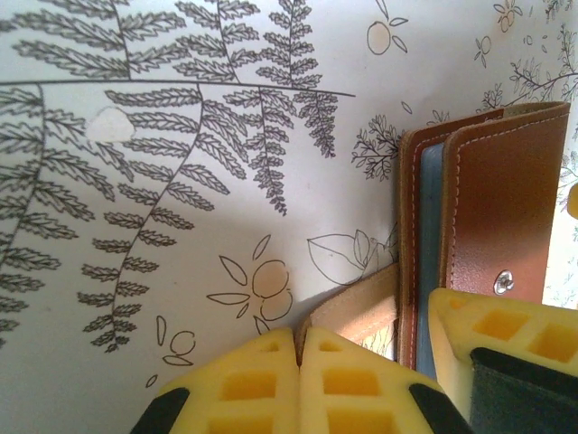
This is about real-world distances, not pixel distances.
> So how far is the spot at pixel <48, 267> from the spot at pixel <241, 254>?
3.7 centimetres
> Need the farther of the spot at pixel <435, 213> and the spot at pixel <144, 26> from the camera.
the spot at pixel <435, 213>
> In this image, is the spot at pixel <48, 267> over 10 centimetres away from the camera?
no
> What's the distance from my viewpoint to the spot at pixel <100, 375>?
6.9 centimetres
> What distance is the spot at pixel <337, 222> from the camera at?
9.6 centimetres
> How far is the spot at pixel <241, 254> from me, looking through this camera?
8.1 centimetres
